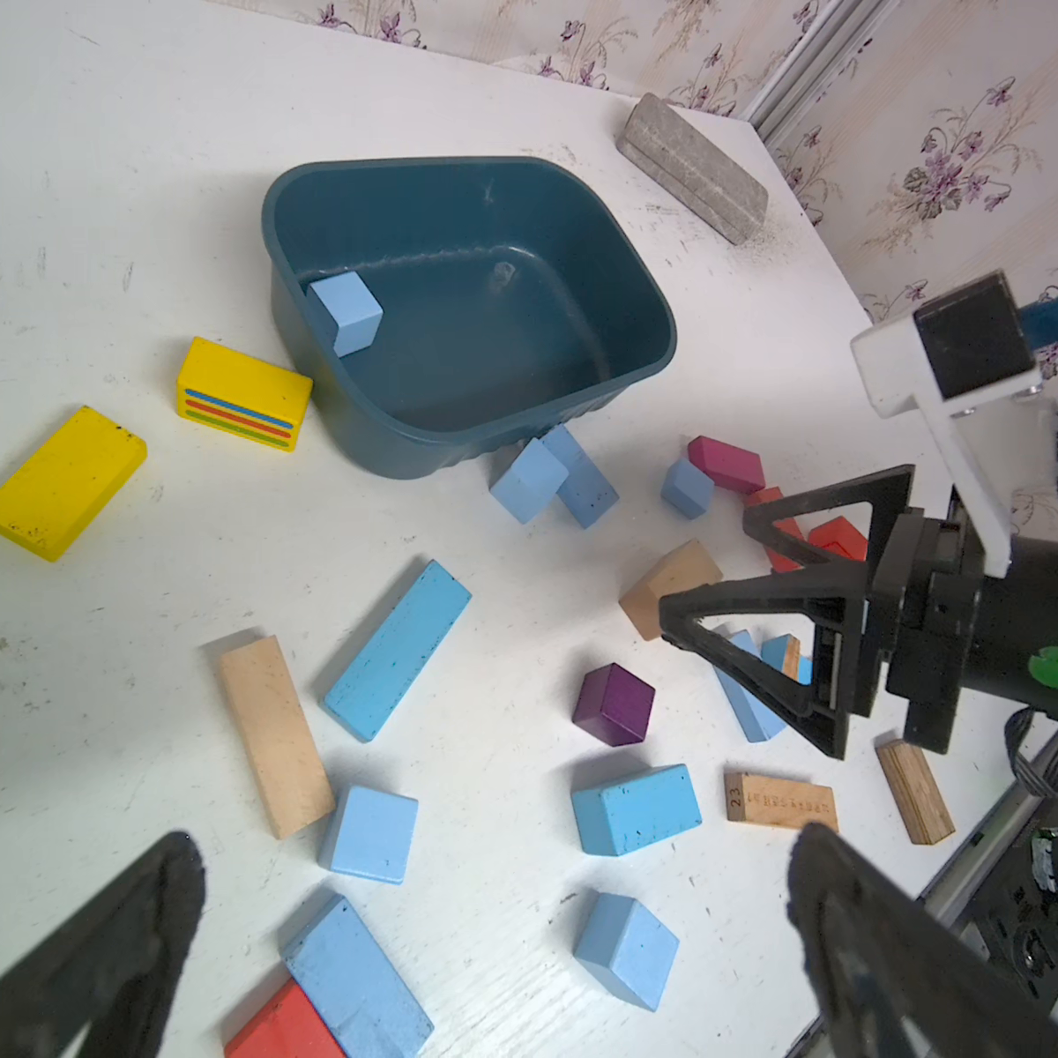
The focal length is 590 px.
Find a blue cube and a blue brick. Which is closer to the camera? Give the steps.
Blue cube: at (365, 846), depth ≈ 23.7 cm
Blue brick: at (365, 696), depth ≈ 27.2 cm
Comparison: 23.7 < 27.2
Closer to the camera: blue cube
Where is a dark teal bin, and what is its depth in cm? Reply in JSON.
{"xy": [530, 321], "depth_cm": 42.9}
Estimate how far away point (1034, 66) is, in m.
0.597
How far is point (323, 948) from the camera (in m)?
0.230
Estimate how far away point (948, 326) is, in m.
0.197
